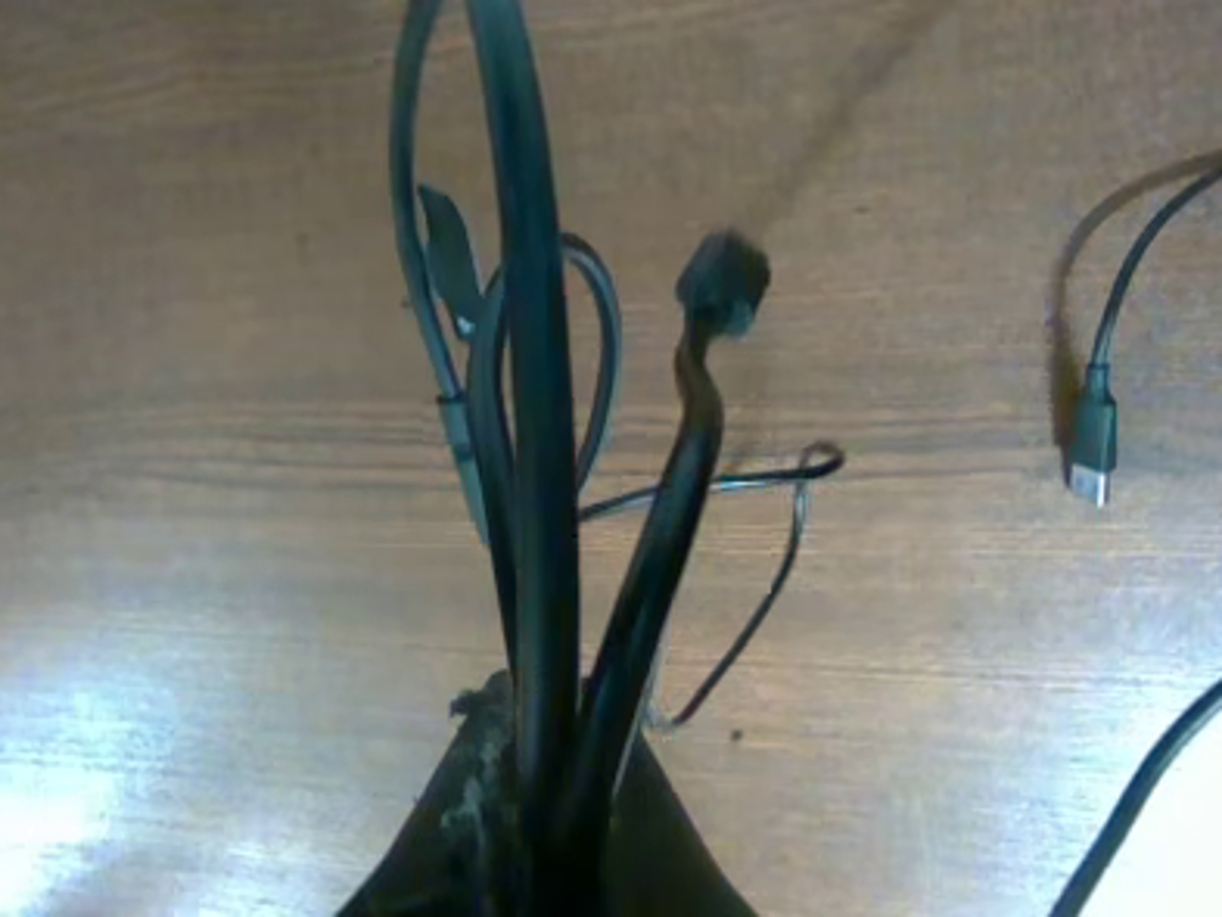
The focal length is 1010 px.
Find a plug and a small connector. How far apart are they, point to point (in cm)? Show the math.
Plug: at (729, 250), depth ≈ 37.4 cm
Small connector: at (1092, 436), depth ≈ 34.3 cm
Gap in the image plane ≈ 13.7 cm
Depth gap = 37.4 - 34.3 = 3.1 cm
Total distance = √(gap in the image plane² + depth gap²) = √(13.7² + 3.1²) = 14.0 cm
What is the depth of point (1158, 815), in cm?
34.8
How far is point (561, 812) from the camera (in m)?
0.071
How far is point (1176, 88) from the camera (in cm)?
33.2
